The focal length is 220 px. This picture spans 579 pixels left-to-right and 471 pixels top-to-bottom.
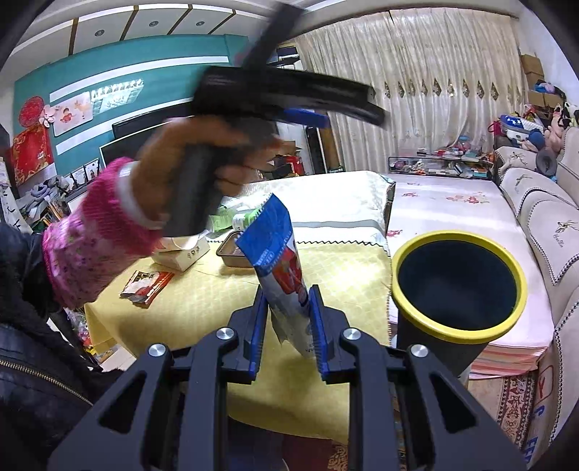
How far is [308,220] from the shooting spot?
1.373 feet

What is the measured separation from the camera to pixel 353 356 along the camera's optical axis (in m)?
0.070

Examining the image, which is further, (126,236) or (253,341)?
(126,236)

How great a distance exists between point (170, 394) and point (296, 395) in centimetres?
12.7

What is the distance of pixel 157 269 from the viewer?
385mm

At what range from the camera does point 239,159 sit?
16.4 cm

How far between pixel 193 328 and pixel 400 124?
3.049m

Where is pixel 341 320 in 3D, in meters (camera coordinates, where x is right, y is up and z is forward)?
(0.023, -0.036, 0.090)

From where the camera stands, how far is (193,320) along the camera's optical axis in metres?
0.247

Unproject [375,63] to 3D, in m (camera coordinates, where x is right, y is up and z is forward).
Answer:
(1.085, 2.160, 2.001)

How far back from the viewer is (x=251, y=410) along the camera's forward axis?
0.463 feet

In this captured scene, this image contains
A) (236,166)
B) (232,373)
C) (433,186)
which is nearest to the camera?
(232,373)

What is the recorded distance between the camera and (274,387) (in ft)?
0.515

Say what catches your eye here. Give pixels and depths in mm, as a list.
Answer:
- small metal tray (232, 252): 316 mm
- yellow-clothed table (203, 294): 292 mm
- red wrapper (147, 284): 321 mm
- white box (185, 254): 352 mm

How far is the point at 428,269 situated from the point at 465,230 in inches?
43.06

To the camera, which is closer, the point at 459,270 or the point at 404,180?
the point at 459,270

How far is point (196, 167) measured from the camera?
15.2 cm

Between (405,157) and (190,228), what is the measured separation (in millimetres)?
2932
